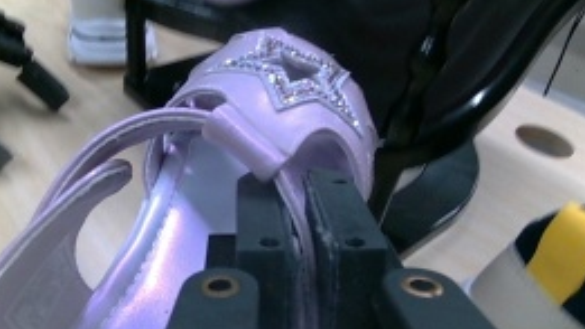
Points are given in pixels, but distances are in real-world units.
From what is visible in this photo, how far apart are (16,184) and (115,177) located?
21.6 centimetres

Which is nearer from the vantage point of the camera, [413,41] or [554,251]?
[554,251]

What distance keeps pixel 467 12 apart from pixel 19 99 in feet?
1.106

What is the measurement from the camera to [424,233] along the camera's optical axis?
31.7 cm

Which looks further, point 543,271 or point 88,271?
point 88,271

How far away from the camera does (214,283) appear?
0.071 metres

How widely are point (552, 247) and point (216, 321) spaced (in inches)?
6.93

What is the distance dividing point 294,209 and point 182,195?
0.052m

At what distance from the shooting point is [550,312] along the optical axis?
0.207 meters

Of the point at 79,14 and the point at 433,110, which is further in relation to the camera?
the point at 79,14

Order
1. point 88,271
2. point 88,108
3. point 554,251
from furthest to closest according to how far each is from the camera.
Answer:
point 88,108, point 88,271, point 554,251

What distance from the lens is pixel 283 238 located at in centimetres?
8.2

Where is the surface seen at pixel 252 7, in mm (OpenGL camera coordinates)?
(-25, 94, -294)

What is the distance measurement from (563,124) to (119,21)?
420 millimetres

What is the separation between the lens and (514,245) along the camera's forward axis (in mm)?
230

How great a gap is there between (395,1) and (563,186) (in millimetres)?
222

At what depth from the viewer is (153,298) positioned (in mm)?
117

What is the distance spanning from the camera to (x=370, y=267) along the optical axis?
0.079 m

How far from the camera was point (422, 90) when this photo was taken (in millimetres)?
210

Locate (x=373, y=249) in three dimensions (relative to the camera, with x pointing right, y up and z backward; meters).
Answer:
(0.013, -0.014, -0.078)

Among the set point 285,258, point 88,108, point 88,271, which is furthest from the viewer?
point 88,108

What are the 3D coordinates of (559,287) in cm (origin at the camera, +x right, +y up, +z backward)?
(10.6, -4.9, -20.2)

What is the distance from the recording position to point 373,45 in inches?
10.69
